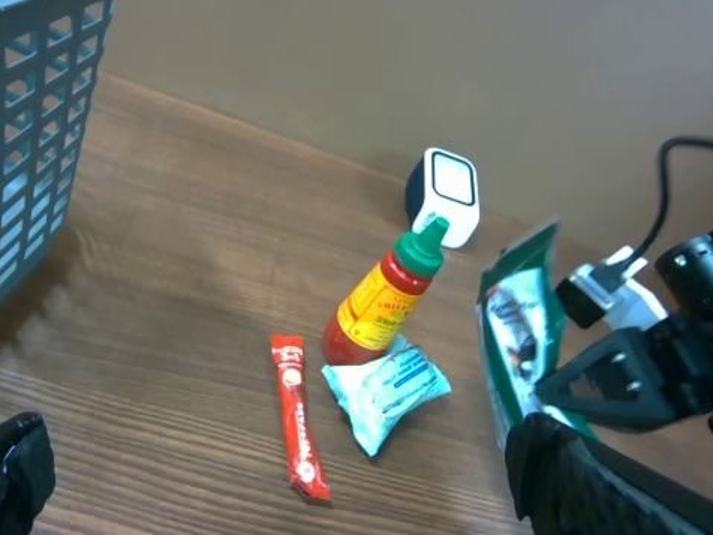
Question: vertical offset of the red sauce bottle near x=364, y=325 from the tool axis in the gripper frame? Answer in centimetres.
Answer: down: 17.0 centimetres

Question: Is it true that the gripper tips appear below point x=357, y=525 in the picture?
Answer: no

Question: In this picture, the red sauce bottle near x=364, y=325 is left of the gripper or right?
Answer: right

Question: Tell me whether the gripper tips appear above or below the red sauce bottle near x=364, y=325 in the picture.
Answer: below

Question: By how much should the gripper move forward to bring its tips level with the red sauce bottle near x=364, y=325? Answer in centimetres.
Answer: 30.1 centimetres

